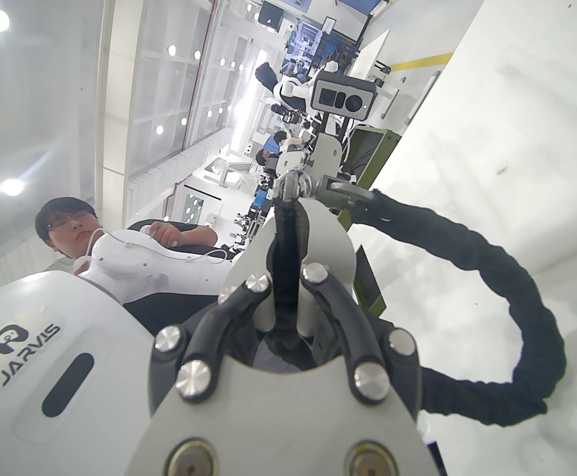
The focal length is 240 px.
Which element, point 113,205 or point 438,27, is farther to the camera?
point 113,205

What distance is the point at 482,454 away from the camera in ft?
0.680

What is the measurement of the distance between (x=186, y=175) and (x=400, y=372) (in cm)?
620.5

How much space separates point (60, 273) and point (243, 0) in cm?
723.3

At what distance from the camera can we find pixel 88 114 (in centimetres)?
346.0

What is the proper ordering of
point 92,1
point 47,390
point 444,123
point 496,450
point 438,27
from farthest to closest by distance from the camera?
point 92,1 > point 438,27 > point 444,123 > point 47,390 > point 496,450

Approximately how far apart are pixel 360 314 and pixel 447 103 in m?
0.507

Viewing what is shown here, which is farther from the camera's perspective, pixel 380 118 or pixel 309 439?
pixel 380 118

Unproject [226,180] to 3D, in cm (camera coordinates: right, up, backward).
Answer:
(-151.0, 139.6, -563.2)

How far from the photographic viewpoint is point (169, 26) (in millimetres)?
3845

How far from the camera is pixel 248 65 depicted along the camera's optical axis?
5425 mm

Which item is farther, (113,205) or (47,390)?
(113,205)

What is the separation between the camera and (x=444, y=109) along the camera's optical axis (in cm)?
41.1

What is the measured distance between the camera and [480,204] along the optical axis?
11.22 inches

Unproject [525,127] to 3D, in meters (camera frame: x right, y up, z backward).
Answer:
(0.280, 0.129, -0.253)

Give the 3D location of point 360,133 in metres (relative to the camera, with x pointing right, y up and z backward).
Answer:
(0.284, 0.410, -0.901)

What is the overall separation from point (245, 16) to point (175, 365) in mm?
7291

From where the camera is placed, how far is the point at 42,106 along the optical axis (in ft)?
9.008

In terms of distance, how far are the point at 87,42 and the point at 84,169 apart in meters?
2.002

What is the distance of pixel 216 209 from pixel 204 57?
3.510 metres

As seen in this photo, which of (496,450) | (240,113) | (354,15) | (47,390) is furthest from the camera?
(240,113)

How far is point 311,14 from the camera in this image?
14.800 ft

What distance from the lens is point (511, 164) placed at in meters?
0.258
